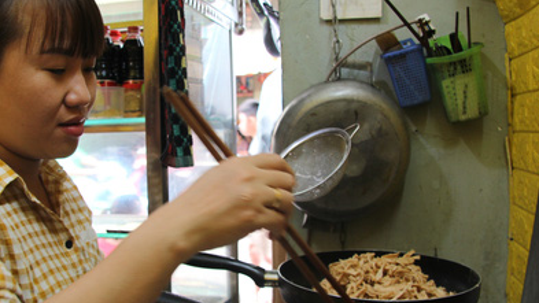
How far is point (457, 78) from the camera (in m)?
2.164
